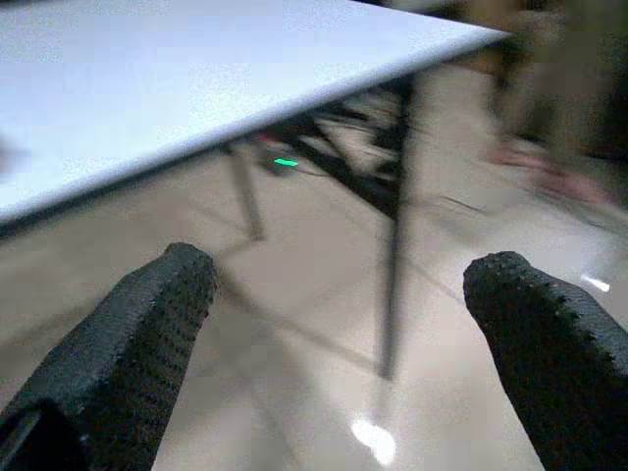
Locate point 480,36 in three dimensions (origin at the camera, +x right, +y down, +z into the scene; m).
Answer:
(0.167, -0.195, 0.399)

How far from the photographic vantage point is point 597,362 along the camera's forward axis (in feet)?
0.202

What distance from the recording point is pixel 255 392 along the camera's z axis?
0.853 m

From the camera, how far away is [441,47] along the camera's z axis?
377 millimetres

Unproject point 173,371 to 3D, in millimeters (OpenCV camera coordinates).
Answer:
(-28, 27, 78)

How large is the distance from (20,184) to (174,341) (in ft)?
0.725

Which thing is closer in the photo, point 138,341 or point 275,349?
point 138,341

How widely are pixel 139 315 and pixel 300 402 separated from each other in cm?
84.1

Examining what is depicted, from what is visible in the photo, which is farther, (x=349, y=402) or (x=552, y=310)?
(x=349, y=402)

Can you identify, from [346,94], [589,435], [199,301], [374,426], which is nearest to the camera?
[589,435]

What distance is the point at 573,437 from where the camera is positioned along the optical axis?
6.7 centimetres

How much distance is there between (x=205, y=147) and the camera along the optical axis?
26.4cm

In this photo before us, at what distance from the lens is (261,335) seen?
952 millimetres

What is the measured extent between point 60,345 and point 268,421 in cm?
84.0

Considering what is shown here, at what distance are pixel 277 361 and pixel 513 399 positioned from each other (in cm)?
86.5

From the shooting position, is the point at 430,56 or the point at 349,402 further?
the point at 349,402

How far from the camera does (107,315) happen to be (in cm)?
6.5

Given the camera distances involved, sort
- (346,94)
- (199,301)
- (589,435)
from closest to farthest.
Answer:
(589,435), (199,301), (346,94)

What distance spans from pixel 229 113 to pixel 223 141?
3.2 cm

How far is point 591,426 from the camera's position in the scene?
0.208 feet

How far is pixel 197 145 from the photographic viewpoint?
0.856 ft

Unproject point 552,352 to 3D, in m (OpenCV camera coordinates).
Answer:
(0.043, 0.022, 0.071)
